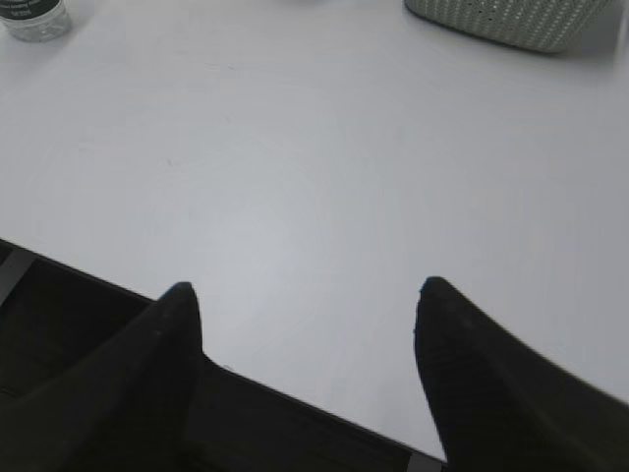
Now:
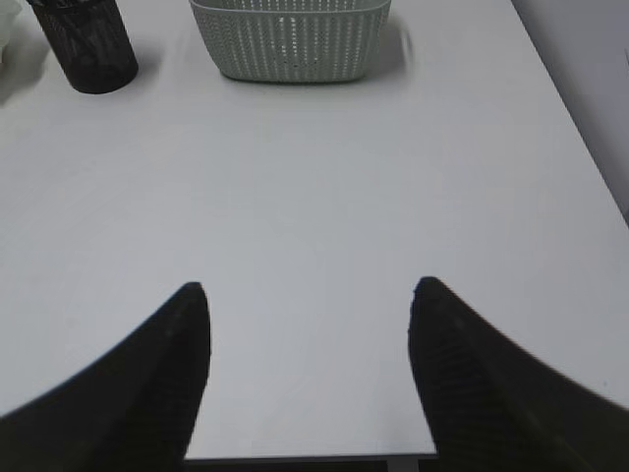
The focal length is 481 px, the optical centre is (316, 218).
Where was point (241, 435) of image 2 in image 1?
[313, 380]
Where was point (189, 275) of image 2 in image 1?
[309, 208]
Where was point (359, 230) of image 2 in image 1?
[497, 224]
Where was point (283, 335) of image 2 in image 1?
[382, 302]
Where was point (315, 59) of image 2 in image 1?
[517, 18]
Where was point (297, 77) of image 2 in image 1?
[486, 32]
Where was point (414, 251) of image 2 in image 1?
[551, 268]
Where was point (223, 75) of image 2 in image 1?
[406, 7]
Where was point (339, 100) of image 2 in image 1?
[524, 72]
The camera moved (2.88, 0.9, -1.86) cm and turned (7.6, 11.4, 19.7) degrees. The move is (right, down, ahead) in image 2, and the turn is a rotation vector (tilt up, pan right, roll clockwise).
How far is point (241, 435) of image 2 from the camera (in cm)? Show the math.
Same point in image 1: (313, 380)
Lens distortion: small
With the camera's turn undone = (313, 380) rotated by (-7.6, -11.4, -19.7) degrees = (285, 463)
Disparity in x = 285 - 241 = 44 px
Pixels from centre = 285 - 316 = -31 px
Depth = (focal length · move right - pixels from centre · move ahead) / disparity = (481 · 2.88 - (-31) · (-1.86)) / 44 = (1385.28 - 57.66) / 44 = 1327.62 / 44 = 30.2 cm
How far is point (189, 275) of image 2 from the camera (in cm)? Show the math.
Same point in image 1: (309, 208)
Lens distortion: small
With the camera's turn undone = (309, 208) rotated by (-7.6, -11.4, -19.7) degrees = (221, 291)
Disparity in x = 221 - 189 = 32 px
Pixels from centre = 221 - 316 = -95 px
Depth = (focal length · move right - pixels from centre · move ahead) / disparity = (481 · 2.88 - (-95) · (-1.86)) / 32 = (1385.28 - 176.7) / 32 = 1208.58 / 32 = 37.8 cm
